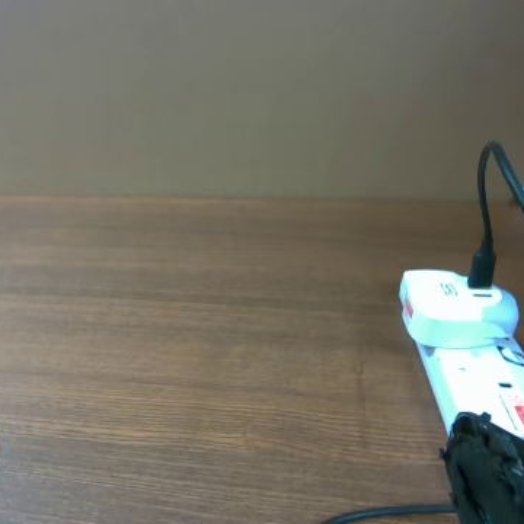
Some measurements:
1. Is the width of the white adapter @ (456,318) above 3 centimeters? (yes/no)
yes
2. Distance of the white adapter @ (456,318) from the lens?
315 millimeters from the camera.
